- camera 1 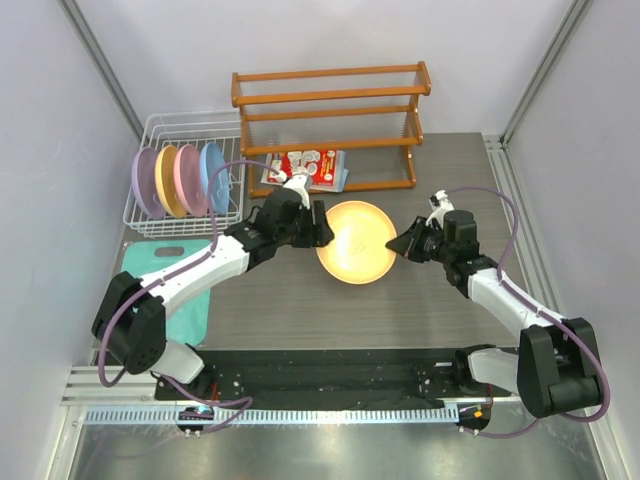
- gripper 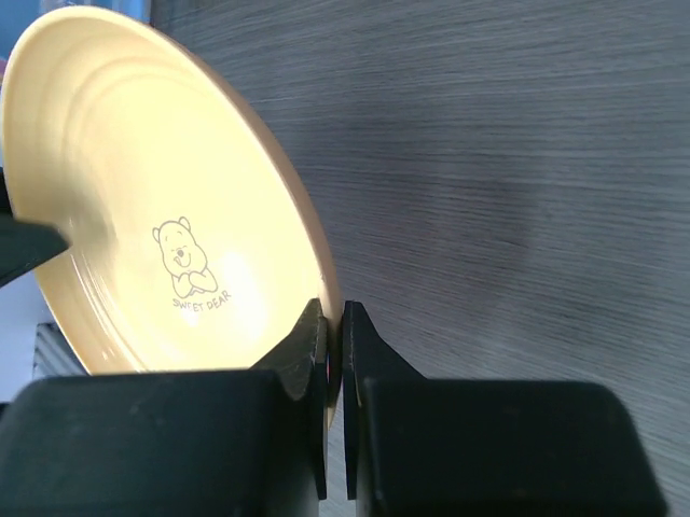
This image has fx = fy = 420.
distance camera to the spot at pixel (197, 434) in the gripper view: 3.2 cm
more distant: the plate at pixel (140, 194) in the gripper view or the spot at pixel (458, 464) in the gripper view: The plate at pixel (140, 194) in the gripper view
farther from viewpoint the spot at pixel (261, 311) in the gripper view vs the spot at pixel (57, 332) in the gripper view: The spot at pixel (57, 332) in the gripper view
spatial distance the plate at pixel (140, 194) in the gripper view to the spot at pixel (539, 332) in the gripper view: 19.7 cm
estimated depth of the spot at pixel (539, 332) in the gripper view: 20.2 cm
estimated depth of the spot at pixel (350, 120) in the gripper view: 28.3 cm
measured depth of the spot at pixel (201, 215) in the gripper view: 17.1 cm
